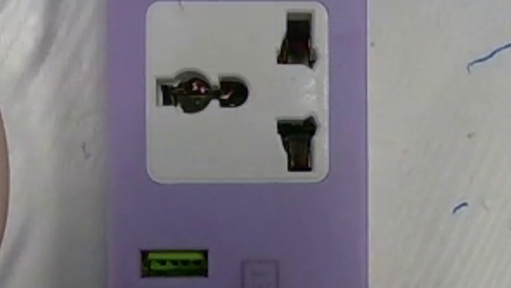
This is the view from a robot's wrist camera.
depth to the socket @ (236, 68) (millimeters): 125
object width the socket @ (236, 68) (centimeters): 3.4
